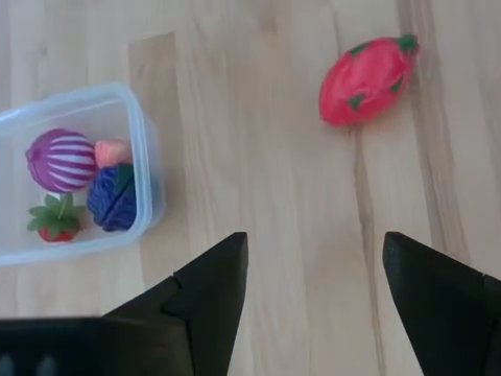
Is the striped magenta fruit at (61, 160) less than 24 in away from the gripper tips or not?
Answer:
yes
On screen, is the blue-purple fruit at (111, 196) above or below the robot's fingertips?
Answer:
above
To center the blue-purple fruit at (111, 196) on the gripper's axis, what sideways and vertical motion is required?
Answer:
5.5 in left, then 1.3 in down
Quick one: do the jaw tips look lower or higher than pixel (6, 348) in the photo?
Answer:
higher
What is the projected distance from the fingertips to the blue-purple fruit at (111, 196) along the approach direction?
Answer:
5.2 in
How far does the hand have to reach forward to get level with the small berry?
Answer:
6.2 in
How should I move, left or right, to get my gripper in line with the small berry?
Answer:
left
